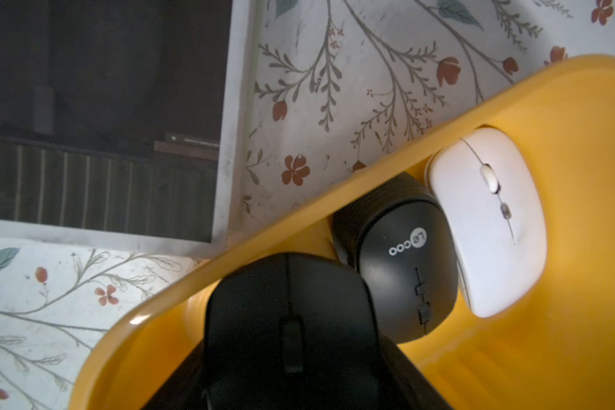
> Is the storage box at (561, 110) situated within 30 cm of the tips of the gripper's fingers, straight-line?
yes
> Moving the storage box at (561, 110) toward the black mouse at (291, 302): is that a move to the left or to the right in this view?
left
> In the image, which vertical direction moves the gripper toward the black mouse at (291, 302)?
up
